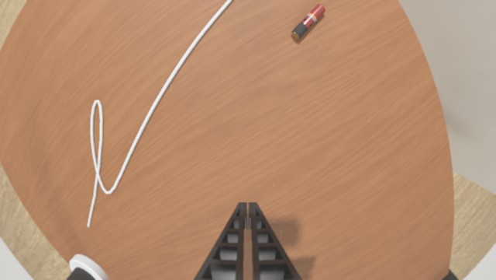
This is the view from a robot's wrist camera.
Please say distance from gripper finger tip until the battery.

179 millimeters

